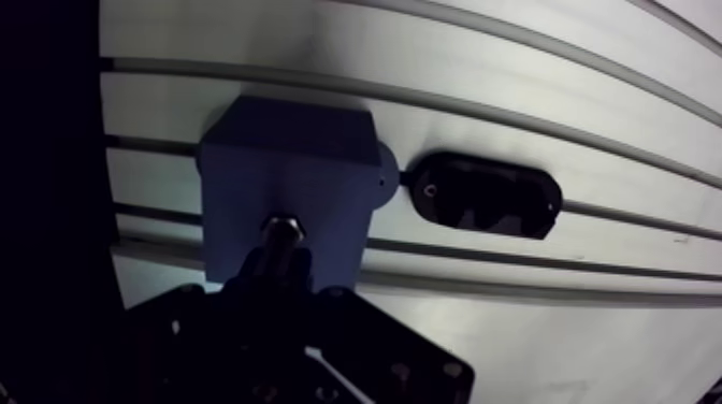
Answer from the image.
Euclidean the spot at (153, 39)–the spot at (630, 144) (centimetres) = 30.7
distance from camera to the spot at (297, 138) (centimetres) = 17.6
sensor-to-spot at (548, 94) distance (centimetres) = 21.8
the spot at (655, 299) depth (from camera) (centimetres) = 31.3
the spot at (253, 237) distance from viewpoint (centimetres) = 18.1
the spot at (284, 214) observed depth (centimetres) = 17.4
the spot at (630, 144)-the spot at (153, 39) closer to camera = spot at (153, 39)
